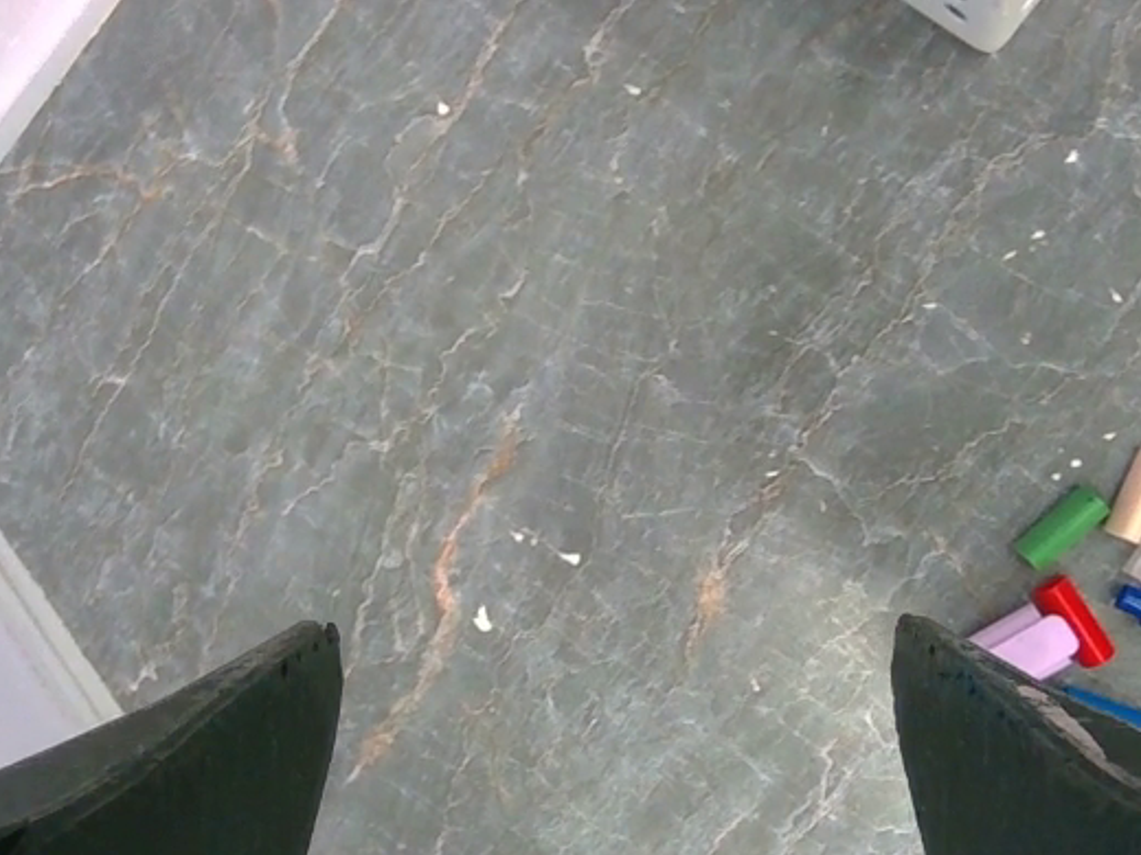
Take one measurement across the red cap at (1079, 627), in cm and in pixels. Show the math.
True size ~ 3.1 cm
Endpoints: (1046, 584), (1105, 660)
Apparent size = sqrt((1105 - 1046)**2 + (660 - 584)**2) = 96 px
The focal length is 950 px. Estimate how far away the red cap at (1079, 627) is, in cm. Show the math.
Depth = focal length * true size / apparent size = 950 * 3.1 / 96 = 30.7 cm
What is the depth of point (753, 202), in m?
0.342
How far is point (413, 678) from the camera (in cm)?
40.1
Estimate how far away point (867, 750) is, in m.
0.346
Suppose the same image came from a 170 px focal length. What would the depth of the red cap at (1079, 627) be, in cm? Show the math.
Depth = focal length * true size / apparent size = 170 * 3.1 / 96 = 5.5 cm
